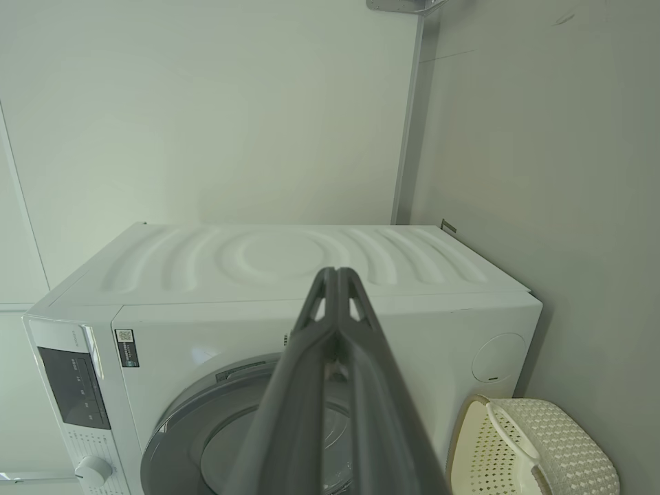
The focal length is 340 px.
How far off is pixel (x=69, y=189) from whoever took this picture?
Options: 26.4 cm | 48.8 cm | 90.3 cm | 14.3 cm
90.3 cm
how much behind pixel (x=592, y=463) is pixel (x=253, y=83)
Options: 10.3 cm | 49.4 cm | 22.5 cm
49.4 cm
Which is more close to camera, pixel (x=483, y=73) or pixel (x=188, y=267)?
Options: pixel (x=483, y=73) | pixel (x=188, y=267)
pixel (x=188, y=267)
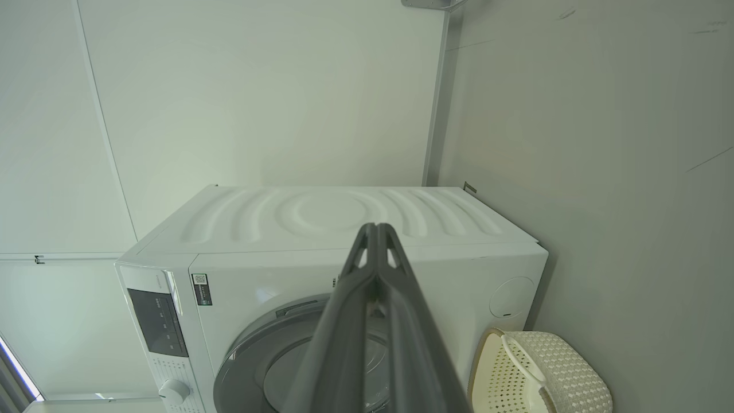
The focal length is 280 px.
How far off is pixel (x=494, y=31) from whoever took this picture?
Options: 12.5 cm | 41.4 cm | 75.3 cm | 22.8 cm
75.3 cm
Which is more close to camera, pixel (x=259, y=31) or pixel (x=556, y=102)?
Options: pixel (x=556, y=102) | pixel (x=259, y=31)
pixel (x=556, y=102)
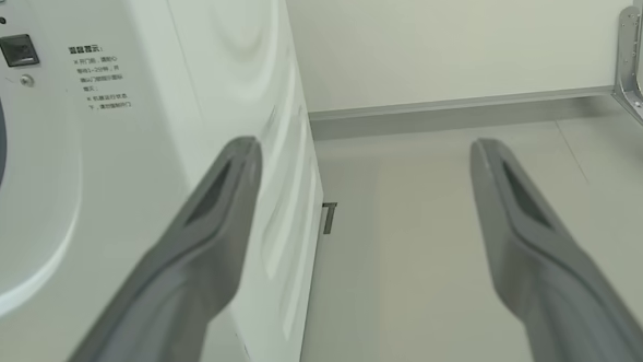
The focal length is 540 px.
How far off is pixel (x=618, y=225) from whoever took this picture?
Options: 39.2 cm | 73.6 cm | 138.1 cm
73.6 cm
Which is more close to camera, pixel (x=540, y=121) or pixel (x=223, y=68)?
Options: pixel (x=223, y=68) | pixel (x=540, y=121)
pixel (x=223, y=68)
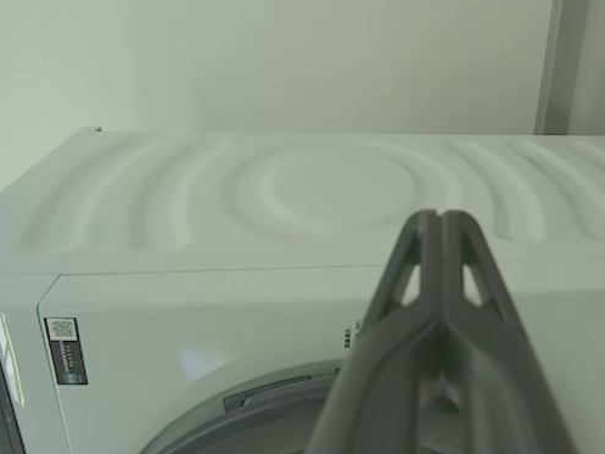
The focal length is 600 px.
How far off is pixel (x=576, y=144) from whoever took this picture?
Options: 109.5 cm | 224.8 cm | 76.4 cm | 156.9 cm
76.4 cm
Which is more close to camera, pixel (x=274, y=191) or pixel (x=153, y=388)?
Options: pixel (x=274, y=191) | pixel (x=153, y=388)
pixel (x=153, y=388)
